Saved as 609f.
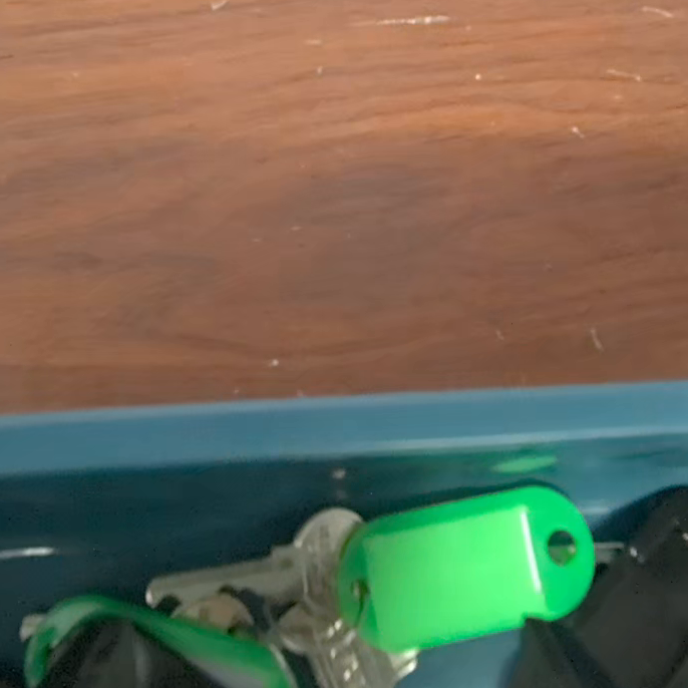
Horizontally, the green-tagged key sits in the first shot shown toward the right.
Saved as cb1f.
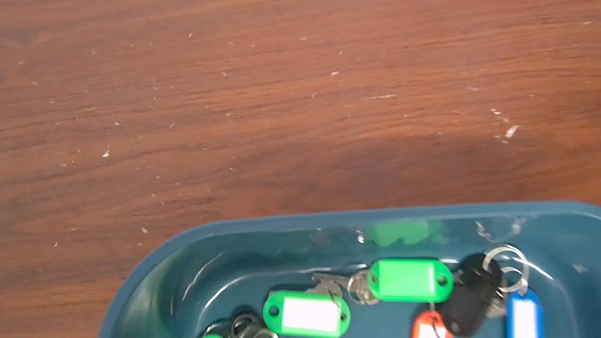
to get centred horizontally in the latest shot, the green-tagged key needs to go left.
